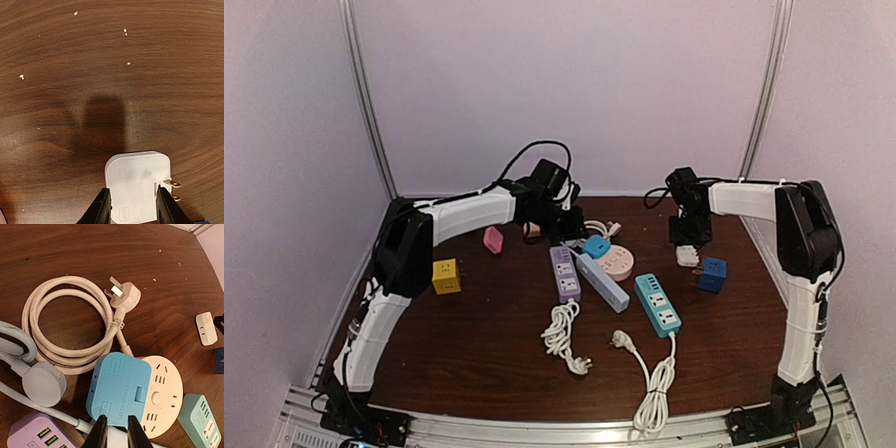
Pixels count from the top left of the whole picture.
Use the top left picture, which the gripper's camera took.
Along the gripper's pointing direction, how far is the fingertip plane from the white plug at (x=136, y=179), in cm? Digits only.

2.4

